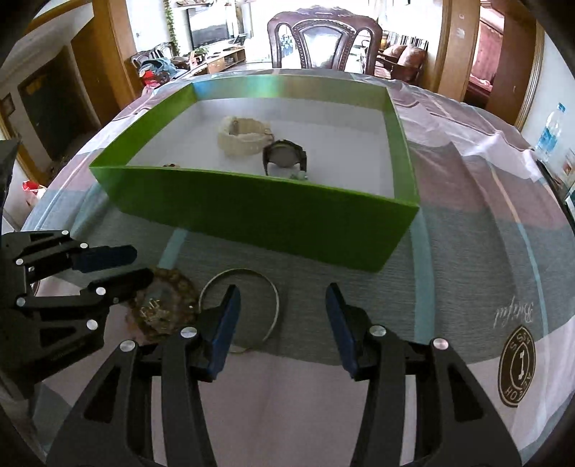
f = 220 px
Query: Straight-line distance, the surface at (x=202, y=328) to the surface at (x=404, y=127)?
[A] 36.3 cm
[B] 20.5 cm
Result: A
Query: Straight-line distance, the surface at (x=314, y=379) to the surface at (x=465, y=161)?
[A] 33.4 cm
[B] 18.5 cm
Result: A
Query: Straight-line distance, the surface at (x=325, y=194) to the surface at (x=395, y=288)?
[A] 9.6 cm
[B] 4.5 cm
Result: A
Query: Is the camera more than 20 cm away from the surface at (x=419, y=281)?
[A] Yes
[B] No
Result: B
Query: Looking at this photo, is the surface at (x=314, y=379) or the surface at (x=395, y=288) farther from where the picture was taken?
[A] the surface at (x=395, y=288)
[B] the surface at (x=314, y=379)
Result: A
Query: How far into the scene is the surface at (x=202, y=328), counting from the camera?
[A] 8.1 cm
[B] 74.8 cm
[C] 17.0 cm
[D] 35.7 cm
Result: A
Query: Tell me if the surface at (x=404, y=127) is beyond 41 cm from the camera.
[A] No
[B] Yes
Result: A
